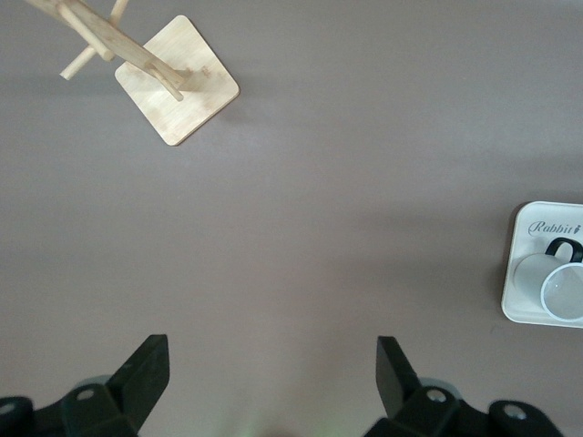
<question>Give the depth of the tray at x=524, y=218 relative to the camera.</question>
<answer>~61.1 centimeters.</answer>
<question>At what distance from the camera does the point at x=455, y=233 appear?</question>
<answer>~62.5 centimeters.</answer>
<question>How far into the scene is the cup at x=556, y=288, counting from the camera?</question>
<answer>~62.4 centimeters.</answer>
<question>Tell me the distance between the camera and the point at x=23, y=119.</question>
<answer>~63.2 centimeters.</answer>
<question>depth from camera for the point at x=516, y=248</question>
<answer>~61.9 centimeters.</answer>
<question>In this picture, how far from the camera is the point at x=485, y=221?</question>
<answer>~61.9 centimeters.</answer>
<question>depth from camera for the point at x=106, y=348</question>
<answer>~68.9 centimeters.</answer>
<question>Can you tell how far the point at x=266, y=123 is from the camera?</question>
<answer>~61.2 centimeters.</answer>
